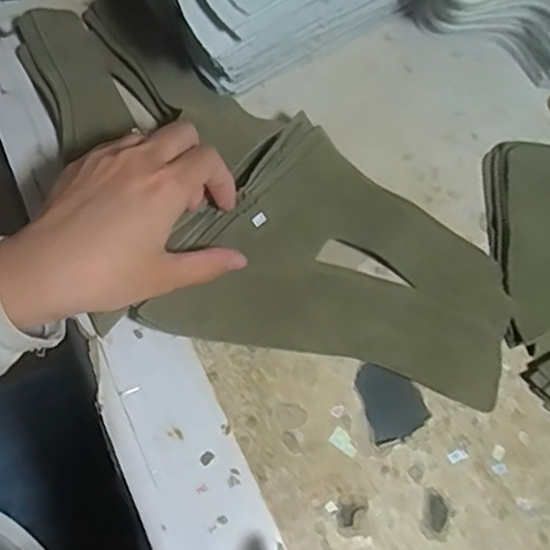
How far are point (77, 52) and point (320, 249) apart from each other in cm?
19.1

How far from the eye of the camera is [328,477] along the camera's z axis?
348 millimetres

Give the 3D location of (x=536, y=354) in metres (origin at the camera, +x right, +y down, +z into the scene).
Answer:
(0.138, 0.043, 0.393)

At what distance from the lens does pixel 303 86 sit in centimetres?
42.6

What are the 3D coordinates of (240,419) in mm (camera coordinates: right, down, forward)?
(-20, 75, 348)

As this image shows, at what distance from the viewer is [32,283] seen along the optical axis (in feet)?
0.92

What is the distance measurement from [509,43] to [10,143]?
331 millimetres

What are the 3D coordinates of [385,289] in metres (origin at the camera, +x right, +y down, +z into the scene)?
(0.059, 0.007, 0.383)

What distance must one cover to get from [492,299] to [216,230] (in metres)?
0.15

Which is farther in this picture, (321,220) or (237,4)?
(321,220)

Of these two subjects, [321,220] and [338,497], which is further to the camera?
[321,220]

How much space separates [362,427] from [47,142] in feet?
0.79

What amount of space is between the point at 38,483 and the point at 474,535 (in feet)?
1.04

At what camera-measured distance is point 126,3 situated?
40.7cm

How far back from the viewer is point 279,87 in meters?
0.42

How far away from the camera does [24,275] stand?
0.28m

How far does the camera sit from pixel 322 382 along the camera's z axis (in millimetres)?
365

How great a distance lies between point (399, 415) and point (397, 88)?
208 millimetres

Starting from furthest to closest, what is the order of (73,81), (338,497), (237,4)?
1. (73,81)
2. (338,497)
3. (237,4)

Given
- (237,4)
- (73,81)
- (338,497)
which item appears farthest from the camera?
(73,81)

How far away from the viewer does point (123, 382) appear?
34.0cm

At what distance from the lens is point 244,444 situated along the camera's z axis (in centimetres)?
34.4
